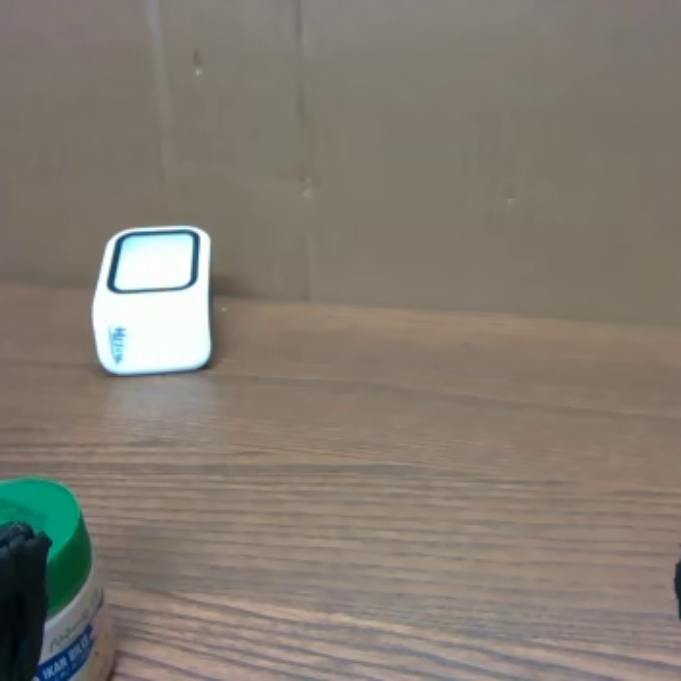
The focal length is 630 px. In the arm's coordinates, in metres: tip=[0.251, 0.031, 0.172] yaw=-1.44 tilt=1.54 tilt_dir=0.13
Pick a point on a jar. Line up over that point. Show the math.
Jar: at (14, 504)
Going straight down, the gripper lands: below the image
Gap right in the image ≈ -0.148 m
Gap up in the image ≈ 0.125 m
Image right, in the arm's axes = (cos(yaw), sin(yaw)) = (cos(-1.44), sin(-1.44)) = (0.130, -0.991)
Image up, in the arm's axes = (-sin(yaw), cos(yaw)) = (0.991, 0.130)
Move = gap right · image right + gap up · image up = -0.148 · (0.130, -0.991) + 0.125 · (0.991, 0.130) = (0.105, 0.163) m
Goal = tip + move = (0.251, 0.031) + (0.105, 0.163) = (0.356, 0.194) m
Distance to move = √(0.105² + 0.163²) = 0.194 m
Lined up to begin with (within 0.02 m)? 0.194 ≥ 0.02, so no
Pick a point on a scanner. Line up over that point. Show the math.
Scanner: at (156, 300)
Going straight down, the gripper lands: below the image
Gap right in the image ≈ -0.179 m
Gap up in the image ≈ 0.390 m
Image right, in the arm's axes = (cos(yaw), sin(yaw)) = (cos(-1.44), sin(-1.44)) = (0.130, -0.991)
Image up, in the arm's axes = (-sin(yaw), cos(yaw)) = (0.991, 0.130)
Move = gap right · image right + gap up · image up = -0.179 · (0.130, -0.991) + 0.390 · (0.991, 0.130) = (0.363, 0.228) m
Goal = tip + move = (0.251, 0.031) + (0.363, 0.228) = (0.614, 0.259) m
Distance to move = √(0.363² + 0.228²) = 0.429 m
Lined up to begin with (within 0.02 m)? 0.429 ≥ 0.02, so no
